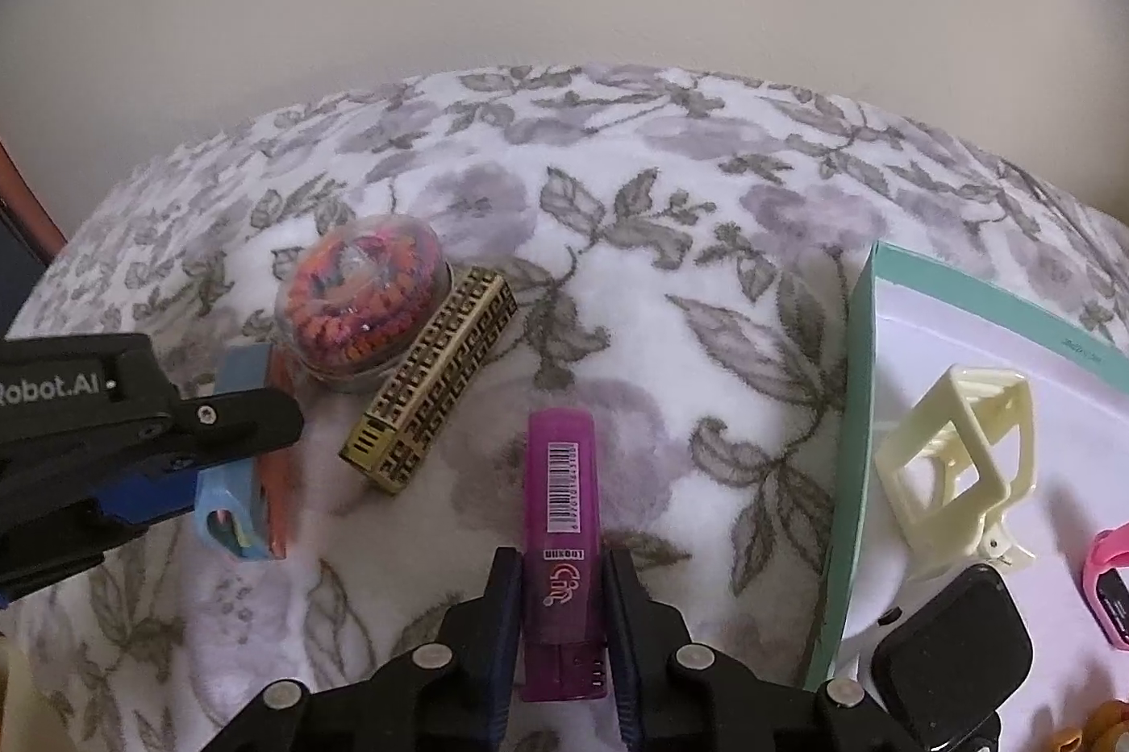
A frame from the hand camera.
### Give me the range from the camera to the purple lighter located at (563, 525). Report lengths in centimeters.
approx. 12.4 centimeters

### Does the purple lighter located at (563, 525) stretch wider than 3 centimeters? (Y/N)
N

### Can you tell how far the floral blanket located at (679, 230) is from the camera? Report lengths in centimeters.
approx. 18.8 centimeters

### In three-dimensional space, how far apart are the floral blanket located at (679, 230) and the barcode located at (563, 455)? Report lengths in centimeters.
approx. 11.5 centimeters

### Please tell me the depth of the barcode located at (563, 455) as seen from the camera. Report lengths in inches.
approx. 5.3 inches

